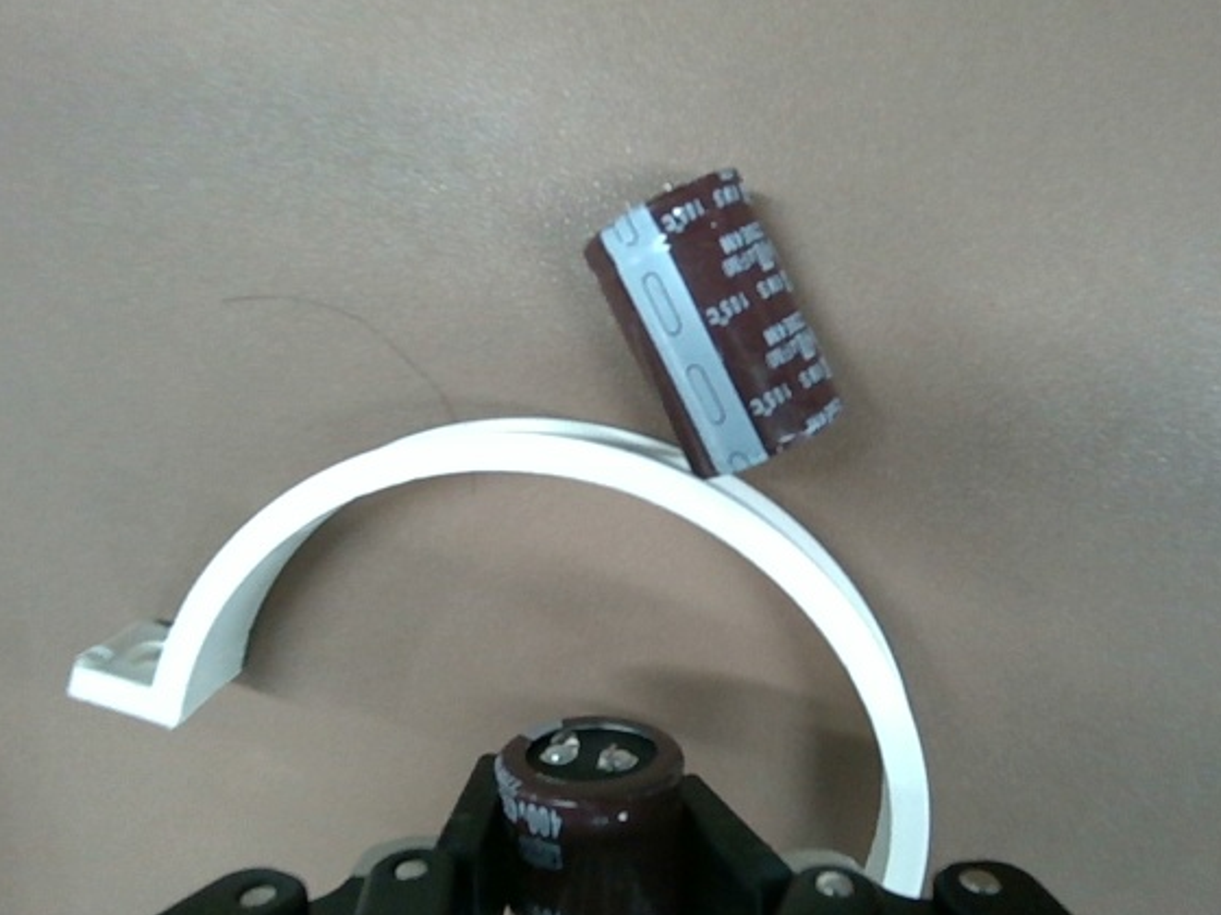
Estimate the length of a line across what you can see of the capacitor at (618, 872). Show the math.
True size ≈ 2.6 cm
Edges: (513, 872), (679, 872)
Apparent size = 679 - 513 = 166 px
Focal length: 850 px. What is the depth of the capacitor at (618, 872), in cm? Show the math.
Distance from the camera = focal length · true size / apparent size = 850 · 2.6 / 166 = 13.3 cm
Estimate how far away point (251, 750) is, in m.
0.205
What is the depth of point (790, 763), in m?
0.187
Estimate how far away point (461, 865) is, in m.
0.122
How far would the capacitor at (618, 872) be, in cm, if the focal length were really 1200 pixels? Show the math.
Distance from the camera = focal length · true size / apparent size = 1200 · 2.6 / 166 = 18.8 cm
